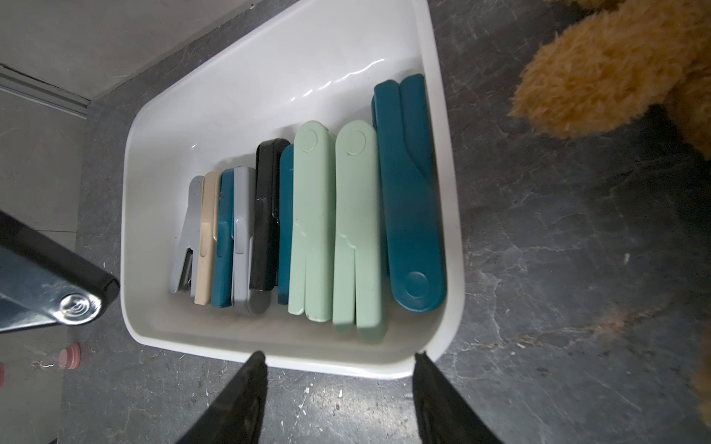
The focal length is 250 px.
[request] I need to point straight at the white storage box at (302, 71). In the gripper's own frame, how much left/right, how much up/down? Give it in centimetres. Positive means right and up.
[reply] (-4.0, 10.2)
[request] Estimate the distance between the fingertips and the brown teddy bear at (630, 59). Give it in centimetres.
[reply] 16.7
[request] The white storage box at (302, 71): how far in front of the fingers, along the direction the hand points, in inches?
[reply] 8.1
